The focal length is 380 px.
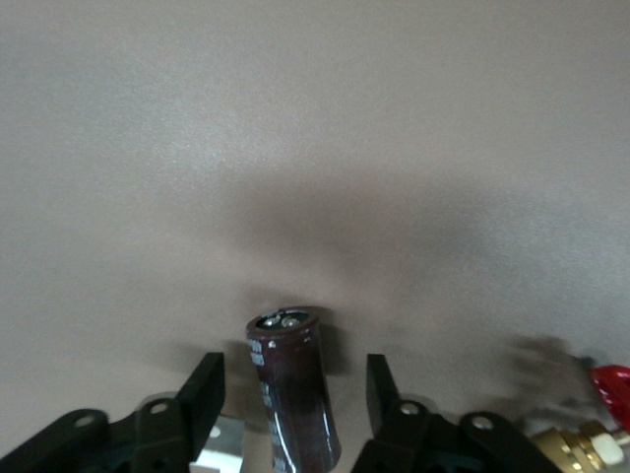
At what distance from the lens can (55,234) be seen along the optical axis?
16.1cm

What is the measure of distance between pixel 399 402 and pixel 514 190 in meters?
0.100

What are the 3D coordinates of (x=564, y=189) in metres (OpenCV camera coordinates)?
(0.103, -0.021, 0.159)

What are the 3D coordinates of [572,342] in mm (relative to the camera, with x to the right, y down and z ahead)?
(113, 45, 168)

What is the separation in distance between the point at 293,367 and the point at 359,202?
70mm

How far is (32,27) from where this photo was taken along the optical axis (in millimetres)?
149

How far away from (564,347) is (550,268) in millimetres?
37

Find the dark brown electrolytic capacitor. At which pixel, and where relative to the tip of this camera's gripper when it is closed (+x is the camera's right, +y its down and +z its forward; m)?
(293, 385), offset (0.001, -0.009, -0.023)

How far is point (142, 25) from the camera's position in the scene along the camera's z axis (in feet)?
0.489

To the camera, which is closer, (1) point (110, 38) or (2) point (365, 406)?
(1) point (110, 38)

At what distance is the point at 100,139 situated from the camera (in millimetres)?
155

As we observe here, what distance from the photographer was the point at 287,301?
166 millimetres

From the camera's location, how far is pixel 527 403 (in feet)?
0.564

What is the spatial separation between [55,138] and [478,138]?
0.174 metres

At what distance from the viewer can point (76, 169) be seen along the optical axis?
157 mm

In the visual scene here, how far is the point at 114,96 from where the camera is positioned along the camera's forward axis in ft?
0.502
